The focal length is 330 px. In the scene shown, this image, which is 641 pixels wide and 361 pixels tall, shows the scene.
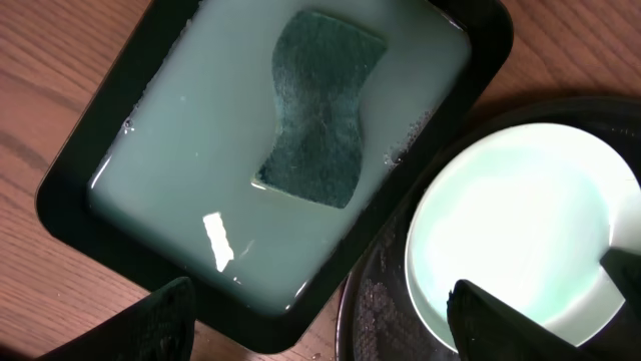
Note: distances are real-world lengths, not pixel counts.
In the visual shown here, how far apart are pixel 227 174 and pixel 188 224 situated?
0.047 m

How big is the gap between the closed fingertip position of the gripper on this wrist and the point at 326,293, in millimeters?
145

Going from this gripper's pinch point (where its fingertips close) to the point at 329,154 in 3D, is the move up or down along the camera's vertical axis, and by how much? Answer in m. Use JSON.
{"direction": "up", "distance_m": 0.051}

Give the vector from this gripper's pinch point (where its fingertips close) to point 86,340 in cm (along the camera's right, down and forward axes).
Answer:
(-4.3, -0.4, -3.6)

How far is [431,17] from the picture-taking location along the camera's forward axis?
0.225 meters

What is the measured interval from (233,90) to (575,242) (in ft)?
0.944

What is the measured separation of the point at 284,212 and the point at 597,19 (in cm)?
26.9

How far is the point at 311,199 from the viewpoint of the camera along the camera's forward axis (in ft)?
0.698

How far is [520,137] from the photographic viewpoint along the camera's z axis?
0.775 ft

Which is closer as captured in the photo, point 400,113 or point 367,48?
point 367,48

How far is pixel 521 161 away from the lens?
243 millimetres

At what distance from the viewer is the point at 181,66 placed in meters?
0.219

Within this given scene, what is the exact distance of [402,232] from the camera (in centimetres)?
24.5

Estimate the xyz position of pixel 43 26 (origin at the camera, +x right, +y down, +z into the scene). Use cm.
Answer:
(-18.5, -10.2, 21.3)

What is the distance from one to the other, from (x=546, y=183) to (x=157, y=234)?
296 mm

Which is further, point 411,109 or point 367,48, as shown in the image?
point 411,109

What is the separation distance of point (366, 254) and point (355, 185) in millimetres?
61

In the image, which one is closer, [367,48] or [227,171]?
[367,48]

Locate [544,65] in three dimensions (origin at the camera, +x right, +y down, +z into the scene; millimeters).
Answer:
(164, -86, 239)

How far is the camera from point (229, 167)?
9.18 inches

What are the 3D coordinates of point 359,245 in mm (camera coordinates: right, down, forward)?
(25, 45, 231)

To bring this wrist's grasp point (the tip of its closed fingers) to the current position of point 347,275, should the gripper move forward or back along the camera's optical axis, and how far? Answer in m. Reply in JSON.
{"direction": "forward", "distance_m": 0.130}

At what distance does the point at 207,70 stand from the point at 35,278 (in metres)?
0.201

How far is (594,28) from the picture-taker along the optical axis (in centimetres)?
23.7

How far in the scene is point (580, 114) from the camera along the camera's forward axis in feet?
0.784
